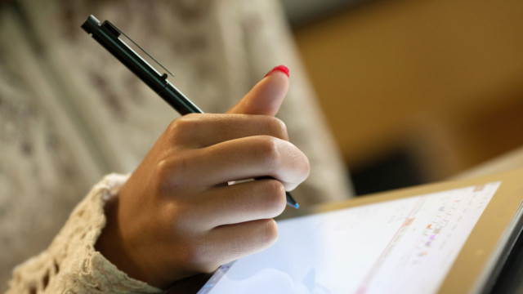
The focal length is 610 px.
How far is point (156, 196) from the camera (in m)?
0.27
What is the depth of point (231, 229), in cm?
26.7
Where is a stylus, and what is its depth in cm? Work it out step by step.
Position in the image: (144, 69)
Opposite edges: (88, 19), (297, 207)
Span in pixels = sqrt((297 - 88)**2 + (207 - 19)**2) = 281 px
Actual span ~ 13.6 cm
Distance from the camera = focal length * actual span / span in pixels = 610 * 13.6 / 281 = 29.5 cm
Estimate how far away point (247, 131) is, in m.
0.27
